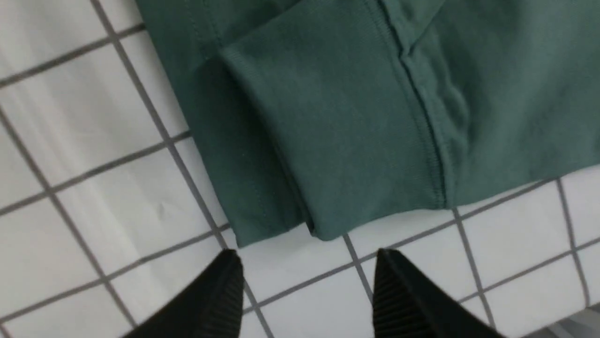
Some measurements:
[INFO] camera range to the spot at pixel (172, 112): 155 millimetres.
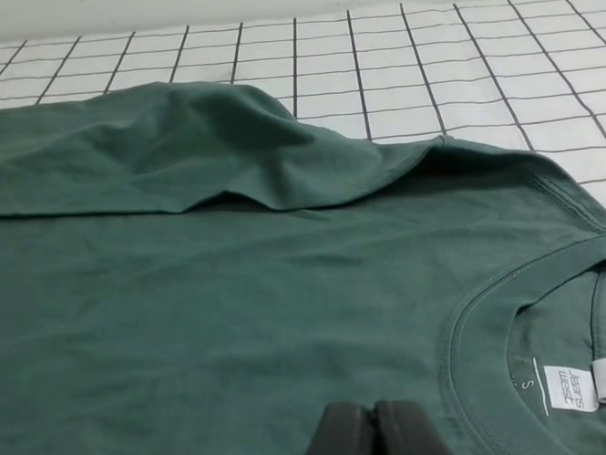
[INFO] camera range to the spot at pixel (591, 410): 306 millimetres.
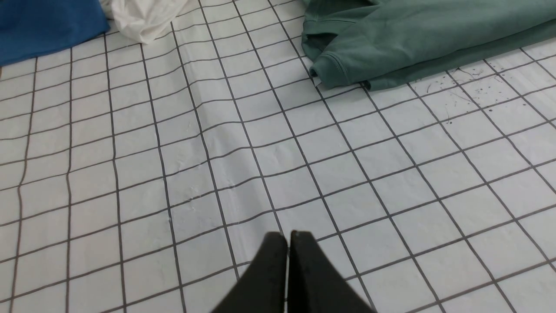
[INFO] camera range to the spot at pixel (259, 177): 382 millimetres.
